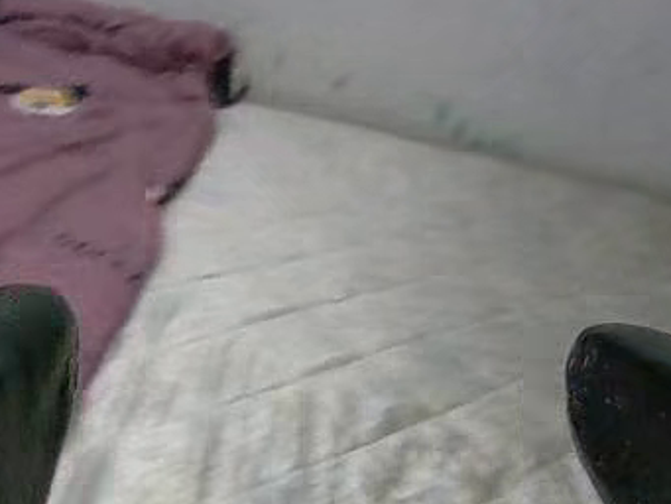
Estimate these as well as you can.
What is the distance between the camera and the point at (x=603, y=487) in inches? Depth: 3.8 in.
What's the camera-distance offset of the point at (x=298, y=459) beyond the point at (x=56, y=304) in inches? The gap is 22.0 in.
Tell me if the point at (x=290, y=343) is beyond 20 in from the camera. (yes/no) Yes.
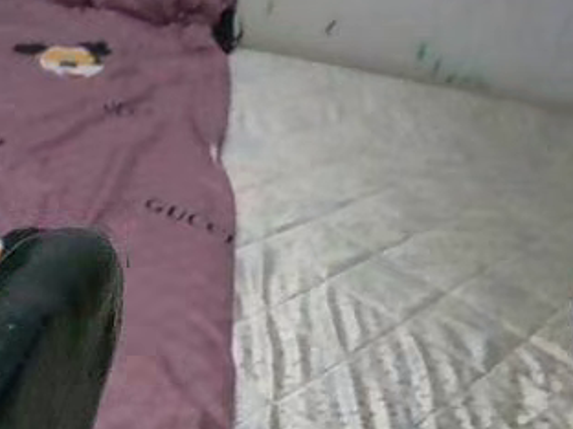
What is the distance between the camera and the point at (x=17, y=215) in inches? Depth: 29.6 in.
Tell me if the point at (x=221, y=191) is beyond 20 in from the camera. (yes/no) Yes.
